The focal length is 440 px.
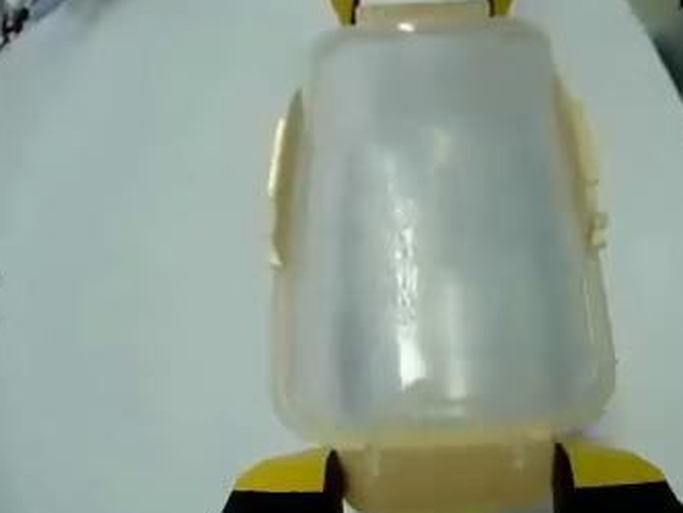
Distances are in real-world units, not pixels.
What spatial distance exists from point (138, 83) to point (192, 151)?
0.466 feet

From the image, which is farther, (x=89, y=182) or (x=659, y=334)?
(x=89, y=182)

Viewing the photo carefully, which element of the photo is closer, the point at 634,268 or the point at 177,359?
the point at 634,268

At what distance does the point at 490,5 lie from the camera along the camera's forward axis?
0.175 meters

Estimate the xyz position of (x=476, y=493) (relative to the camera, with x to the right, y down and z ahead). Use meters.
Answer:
(0.036, 0.070, 0.110)

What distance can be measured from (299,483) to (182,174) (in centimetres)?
25.4

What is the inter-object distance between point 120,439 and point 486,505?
0.749 ft

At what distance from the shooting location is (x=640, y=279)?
18.2 centimetres

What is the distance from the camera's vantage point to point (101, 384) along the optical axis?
25.4 cm

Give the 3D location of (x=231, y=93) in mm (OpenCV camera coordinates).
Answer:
(-90, -122, 315)

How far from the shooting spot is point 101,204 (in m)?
0.315

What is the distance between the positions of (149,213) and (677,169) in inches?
13.66

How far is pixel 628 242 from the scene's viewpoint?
191 millimetres

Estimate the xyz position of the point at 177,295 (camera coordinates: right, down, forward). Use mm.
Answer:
(-103, 24, 258)

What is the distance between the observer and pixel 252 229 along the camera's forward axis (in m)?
0.259

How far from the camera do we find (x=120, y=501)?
0.724ft

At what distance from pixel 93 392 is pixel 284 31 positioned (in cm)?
30.7

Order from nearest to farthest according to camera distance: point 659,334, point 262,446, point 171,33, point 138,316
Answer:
point 659,334 → point 262,446 → point 138,316 → point 171,33

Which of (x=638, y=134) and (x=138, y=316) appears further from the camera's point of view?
(x=138, y=316)

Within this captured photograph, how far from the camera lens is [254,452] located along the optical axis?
20.9 cm

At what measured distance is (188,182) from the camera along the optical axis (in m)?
0.291

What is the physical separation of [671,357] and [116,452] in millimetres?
324

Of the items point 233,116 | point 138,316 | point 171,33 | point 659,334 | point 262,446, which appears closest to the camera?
point 659,334
